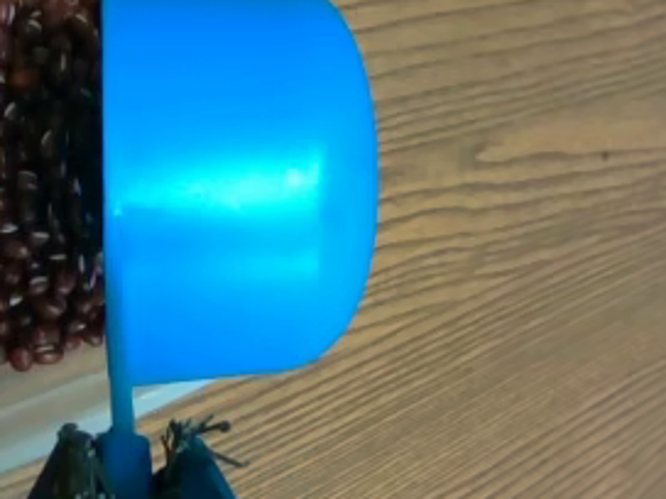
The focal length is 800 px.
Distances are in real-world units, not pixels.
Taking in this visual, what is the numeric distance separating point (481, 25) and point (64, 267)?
0.829 feet

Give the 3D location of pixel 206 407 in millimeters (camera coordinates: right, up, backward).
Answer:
(-48, -59, -299)

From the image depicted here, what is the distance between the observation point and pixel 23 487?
251mm

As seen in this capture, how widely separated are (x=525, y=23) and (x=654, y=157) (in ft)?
0.491

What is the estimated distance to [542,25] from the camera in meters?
0.409

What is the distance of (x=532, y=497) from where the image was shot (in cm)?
46.9

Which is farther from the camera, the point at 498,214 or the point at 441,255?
the point at 498,214

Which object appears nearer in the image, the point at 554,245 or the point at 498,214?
the point at 498,214

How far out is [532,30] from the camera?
40.3cm

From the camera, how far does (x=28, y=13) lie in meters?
0.179

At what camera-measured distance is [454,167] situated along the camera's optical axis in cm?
37.8

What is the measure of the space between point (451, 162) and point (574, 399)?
179 millimetres

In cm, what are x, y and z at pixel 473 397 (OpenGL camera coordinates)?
(6.5, -7.1, -41.6)

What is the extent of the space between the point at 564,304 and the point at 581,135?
8.9cm

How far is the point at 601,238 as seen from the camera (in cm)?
47.5

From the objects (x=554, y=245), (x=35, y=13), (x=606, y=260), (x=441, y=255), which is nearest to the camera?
(x=35, y=13)

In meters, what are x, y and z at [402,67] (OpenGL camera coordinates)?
(0.028, 0.077, -0.344)

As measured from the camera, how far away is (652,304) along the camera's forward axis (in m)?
0.529

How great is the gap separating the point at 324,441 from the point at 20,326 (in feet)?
0.617

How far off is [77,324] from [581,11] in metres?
0.334

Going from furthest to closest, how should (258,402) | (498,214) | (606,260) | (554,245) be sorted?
(606,260), (554,245), (498,214), (258,402)

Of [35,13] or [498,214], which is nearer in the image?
[35,13]

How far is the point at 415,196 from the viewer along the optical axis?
362 mm
